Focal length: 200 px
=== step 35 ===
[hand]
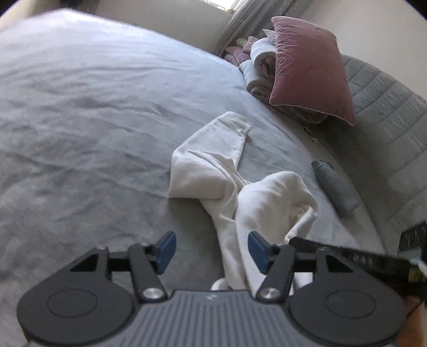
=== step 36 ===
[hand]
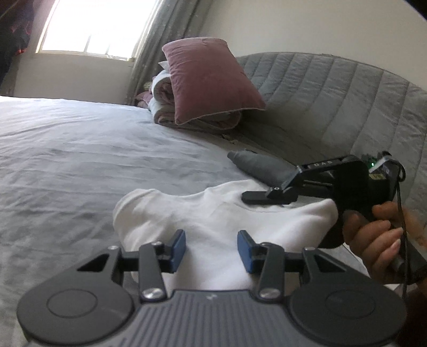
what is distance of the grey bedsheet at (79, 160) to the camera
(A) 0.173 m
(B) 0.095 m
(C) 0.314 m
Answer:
C
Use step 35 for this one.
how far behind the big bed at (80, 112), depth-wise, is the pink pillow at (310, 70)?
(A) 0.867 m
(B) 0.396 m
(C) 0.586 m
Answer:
B
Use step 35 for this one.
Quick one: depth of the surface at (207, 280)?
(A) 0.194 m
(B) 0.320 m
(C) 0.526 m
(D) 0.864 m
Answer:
A
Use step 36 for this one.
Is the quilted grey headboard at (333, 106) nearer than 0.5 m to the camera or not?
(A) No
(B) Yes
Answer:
A
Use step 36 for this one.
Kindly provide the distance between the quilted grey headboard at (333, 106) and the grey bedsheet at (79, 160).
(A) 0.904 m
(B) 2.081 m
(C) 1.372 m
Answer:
A
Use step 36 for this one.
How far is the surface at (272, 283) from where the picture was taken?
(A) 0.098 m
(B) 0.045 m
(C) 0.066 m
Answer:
C
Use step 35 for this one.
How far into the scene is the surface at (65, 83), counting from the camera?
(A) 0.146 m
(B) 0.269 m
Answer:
B
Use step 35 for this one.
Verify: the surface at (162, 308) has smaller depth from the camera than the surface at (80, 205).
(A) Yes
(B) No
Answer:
A
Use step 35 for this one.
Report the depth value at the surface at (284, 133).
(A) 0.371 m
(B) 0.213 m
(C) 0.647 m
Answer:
C
